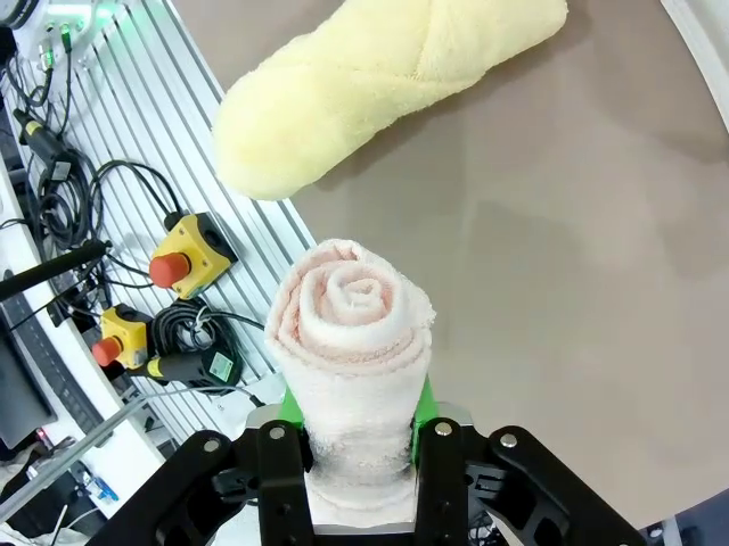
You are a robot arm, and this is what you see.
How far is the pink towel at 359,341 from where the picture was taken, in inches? 3.9in.
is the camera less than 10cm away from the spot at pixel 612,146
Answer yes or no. No.
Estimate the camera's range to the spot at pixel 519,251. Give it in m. 0.270m.
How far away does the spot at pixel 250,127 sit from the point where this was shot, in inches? 8.6in.
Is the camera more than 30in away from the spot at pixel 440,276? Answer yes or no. No.
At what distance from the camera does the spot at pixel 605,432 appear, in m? 0.290m.
